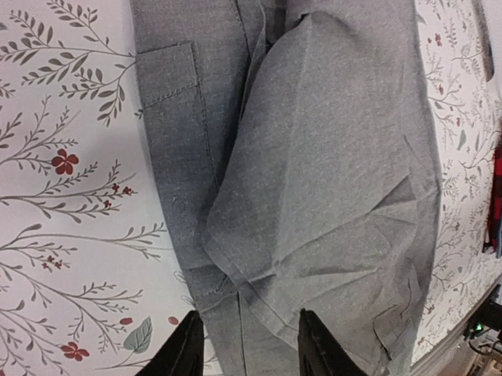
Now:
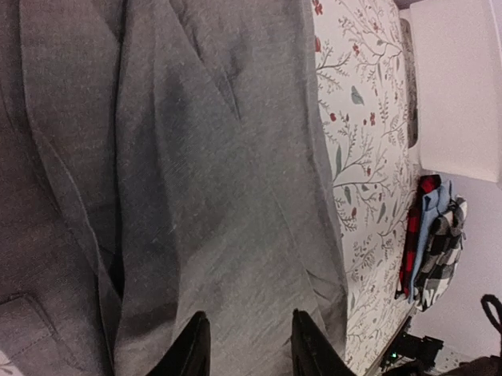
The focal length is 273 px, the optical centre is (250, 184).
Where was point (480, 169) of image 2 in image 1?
out of view
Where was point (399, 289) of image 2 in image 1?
[487, 241]
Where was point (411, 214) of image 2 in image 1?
[497, 155]
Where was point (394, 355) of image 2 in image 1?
[479, 327]
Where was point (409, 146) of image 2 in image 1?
[487, 80]
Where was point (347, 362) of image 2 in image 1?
[428, 310]
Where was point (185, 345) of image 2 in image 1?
on the gripper
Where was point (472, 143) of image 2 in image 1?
out of view
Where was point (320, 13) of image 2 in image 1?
out of view
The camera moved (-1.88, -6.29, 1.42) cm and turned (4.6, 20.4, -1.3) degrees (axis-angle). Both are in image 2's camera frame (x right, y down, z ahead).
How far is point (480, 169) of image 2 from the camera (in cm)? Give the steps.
Match in image 1: out of view, so can't triangulate
Depth by eye ≈ 30.2 cm
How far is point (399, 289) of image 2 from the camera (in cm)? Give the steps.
Match in image 1: (487, 241)
Lens distortion: too large to triangulate
Depth by eye ≈ 45.0 cm
